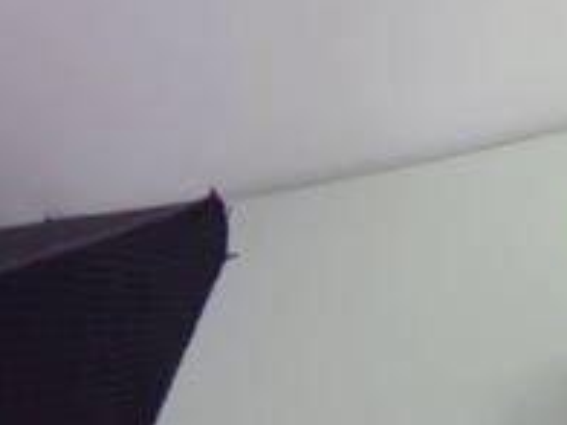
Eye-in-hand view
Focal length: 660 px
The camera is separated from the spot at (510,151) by 759 millimeters.
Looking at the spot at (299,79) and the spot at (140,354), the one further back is the spot at (299,79).
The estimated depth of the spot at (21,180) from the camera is 881 millimeters.
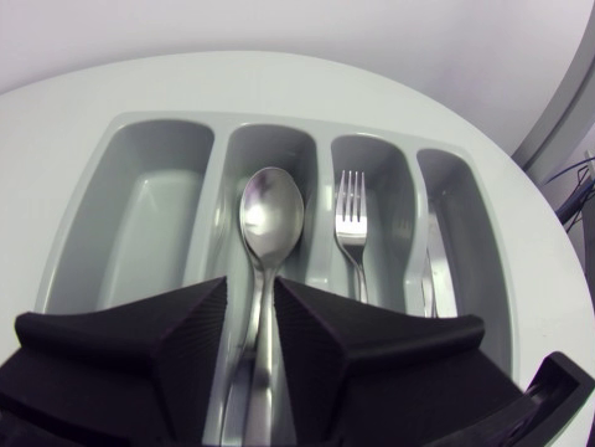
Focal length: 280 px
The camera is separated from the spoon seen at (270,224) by 170 millimeters.
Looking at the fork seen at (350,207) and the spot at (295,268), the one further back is the fork seen at (350,207).
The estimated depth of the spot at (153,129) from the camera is 172 millimeters.
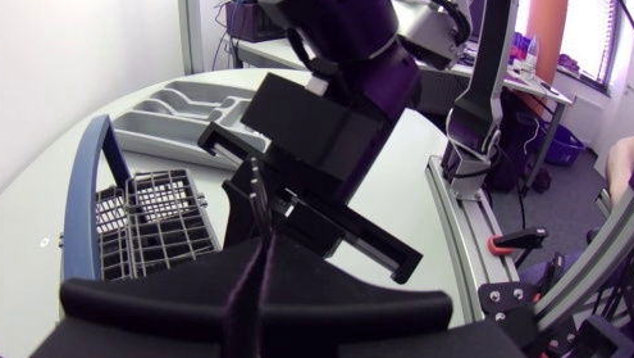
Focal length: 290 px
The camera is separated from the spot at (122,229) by 215 millimeters.
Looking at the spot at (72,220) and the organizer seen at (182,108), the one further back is the organizer seen at (182,108).
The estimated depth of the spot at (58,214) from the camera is 348 millimeters.
